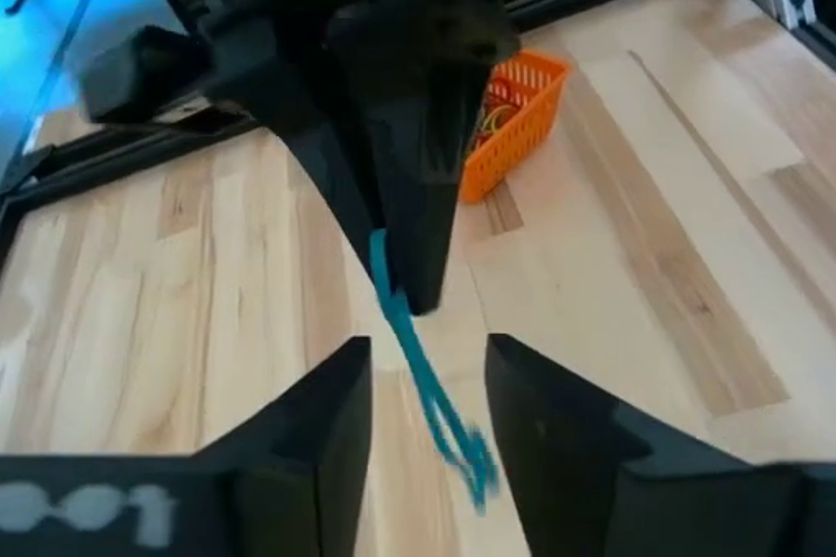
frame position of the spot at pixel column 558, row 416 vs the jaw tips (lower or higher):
lower
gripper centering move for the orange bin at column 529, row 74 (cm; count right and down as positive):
9, -6
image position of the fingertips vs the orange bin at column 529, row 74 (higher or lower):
lower
